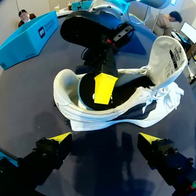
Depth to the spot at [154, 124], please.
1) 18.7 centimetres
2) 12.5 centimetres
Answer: 1)
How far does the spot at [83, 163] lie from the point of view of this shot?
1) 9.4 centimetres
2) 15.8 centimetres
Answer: 2)
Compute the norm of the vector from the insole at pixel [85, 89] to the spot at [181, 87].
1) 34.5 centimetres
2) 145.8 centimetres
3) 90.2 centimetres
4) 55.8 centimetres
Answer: 1)
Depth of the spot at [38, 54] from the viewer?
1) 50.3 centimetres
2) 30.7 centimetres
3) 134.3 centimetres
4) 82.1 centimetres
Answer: 2)
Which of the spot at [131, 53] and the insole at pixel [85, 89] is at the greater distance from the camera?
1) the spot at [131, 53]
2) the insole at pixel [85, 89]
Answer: 1)
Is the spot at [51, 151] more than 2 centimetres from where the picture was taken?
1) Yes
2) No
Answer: 1)
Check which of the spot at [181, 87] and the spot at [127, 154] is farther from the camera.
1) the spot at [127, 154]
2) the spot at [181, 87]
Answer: 2)
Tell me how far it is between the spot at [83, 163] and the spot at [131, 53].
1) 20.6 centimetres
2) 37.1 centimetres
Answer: 2)
